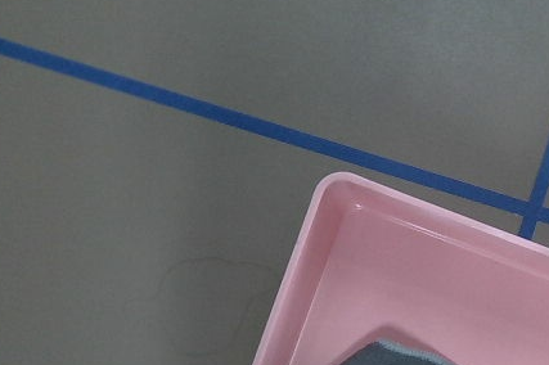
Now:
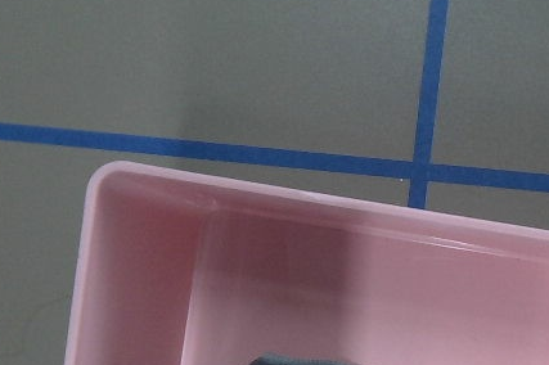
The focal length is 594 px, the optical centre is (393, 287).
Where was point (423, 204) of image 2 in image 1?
[530, 238]
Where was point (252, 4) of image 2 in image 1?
[423, 45]
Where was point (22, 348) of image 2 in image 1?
[156, 296]
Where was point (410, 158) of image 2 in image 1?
[527, 199]
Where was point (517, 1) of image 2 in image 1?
out of view
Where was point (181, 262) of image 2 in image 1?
[327, 250]
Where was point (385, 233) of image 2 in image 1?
[497, 257]
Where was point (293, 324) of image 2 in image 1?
[404, 318]
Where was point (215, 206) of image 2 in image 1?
[360, 207]
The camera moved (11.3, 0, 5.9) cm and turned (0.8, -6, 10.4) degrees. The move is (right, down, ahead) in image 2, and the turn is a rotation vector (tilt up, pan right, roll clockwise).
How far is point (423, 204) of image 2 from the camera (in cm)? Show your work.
Match in image 1: (530, 238)
Lens distortion: small
Corrected for the turn = (530, 238) rotated by (-0.8, 6, -10.4) degrees = (586, 215)
Shift in x = 586 - 423 = 163 px
Pixels from centre = 586 - 393 = 193 px
Depth = (focal length * move right - pixels from centre * move ahead) / shift = (594 * 11.3 - 193 * 5.9) / 163 = (6712.2 - 1138.7) / 163 = 5573.5 / 163 = 34.2 cm
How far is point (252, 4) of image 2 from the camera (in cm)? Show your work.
Match in image 1: (423, 45)
Lens distortion: small
Corrected for the turn = (423, 45) rotated by (-0.8, 6, -10.4) degrees = (441, 46)
Shift in x = 441 - 252 = 189 px
Pixels from centre = 441 - 393 = 48 px
Depth = (focal length * move right - pixels from centre * move ahead) / shift = (594 * 11.3 - 48 * 5.9) / 189 = (6712.2 - 283.2) / 189 = 6429 / 189 = 34.0 cm
